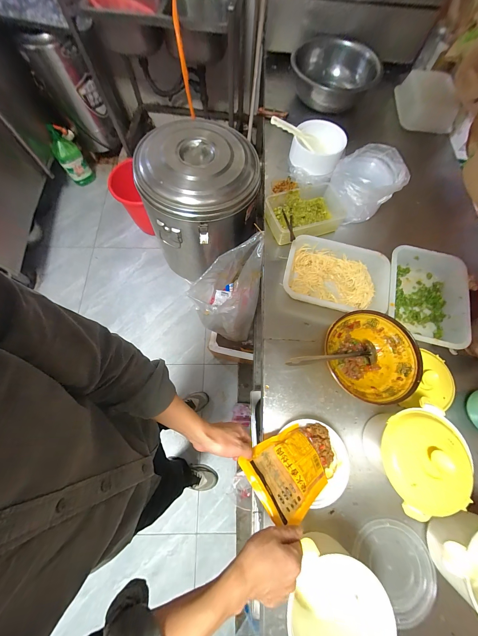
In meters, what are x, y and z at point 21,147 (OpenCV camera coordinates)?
(-1.434, -1.132, 1.526)

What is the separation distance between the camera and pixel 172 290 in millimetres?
1523

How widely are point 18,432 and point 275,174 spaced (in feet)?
3.26

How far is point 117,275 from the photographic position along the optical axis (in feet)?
5.12

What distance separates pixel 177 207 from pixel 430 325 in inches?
33.02

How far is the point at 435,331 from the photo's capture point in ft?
2.19

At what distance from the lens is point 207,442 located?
410mm

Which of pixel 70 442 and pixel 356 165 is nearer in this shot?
pixel 70 442

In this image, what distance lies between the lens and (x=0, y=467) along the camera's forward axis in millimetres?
174

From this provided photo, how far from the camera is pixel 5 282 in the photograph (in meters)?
0.21

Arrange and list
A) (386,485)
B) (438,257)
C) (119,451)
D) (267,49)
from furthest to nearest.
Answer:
(267,49), (438,257), (386,485), (119,451)

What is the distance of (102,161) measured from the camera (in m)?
1.95

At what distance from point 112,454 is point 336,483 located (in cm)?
45.6

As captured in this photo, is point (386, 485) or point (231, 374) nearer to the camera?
point (386, 485)

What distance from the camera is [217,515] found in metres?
1.14

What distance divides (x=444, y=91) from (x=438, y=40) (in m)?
0.36

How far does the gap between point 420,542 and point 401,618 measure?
0.14 m

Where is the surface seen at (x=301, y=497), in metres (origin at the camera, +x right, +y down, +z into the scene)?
(0.119, 0.343, 0.440)

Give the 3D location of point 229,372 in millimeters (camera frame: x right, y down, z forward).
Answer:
(-54, 318, 1353)

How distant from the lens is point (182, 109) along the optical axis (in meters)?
1.82

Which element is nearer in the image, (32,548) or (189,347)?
(32,548)

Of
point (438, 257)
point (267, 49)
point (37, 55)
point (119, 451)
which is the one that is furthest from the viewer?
point (37, 55)

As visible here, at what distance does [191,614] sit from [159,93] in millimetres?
2658
